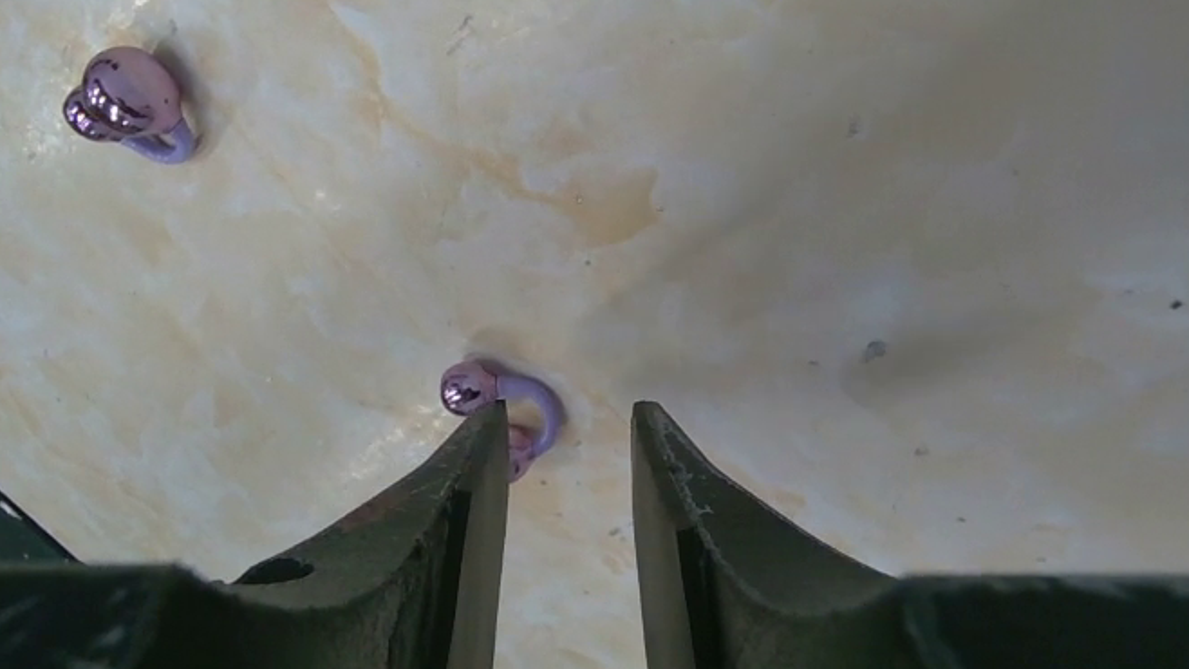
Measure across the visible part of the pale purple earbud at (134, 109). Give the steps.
Physical size ≈ 1.9 cm
Opposite edges: (123, 143), (152, 57)
Apparent size = sqrt((152 - 123)^2 + (143 - 57)^2) = 91 px
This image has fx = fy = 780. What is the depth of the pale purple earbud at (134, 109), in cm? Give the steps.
Depth = focal length * physical size / apparent size = 780 * 1.9 / 91 = 16.3 cm
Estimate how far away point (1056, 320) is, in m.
0.136
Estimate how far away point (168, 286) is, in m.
0.204
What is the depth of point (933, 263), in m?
0.138
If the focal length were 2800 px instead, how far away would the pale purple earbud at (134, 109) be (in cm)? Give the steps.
Depth = focal length * physical size / apparent size = 2800 * 1.9 / 91 = 58.5 cm
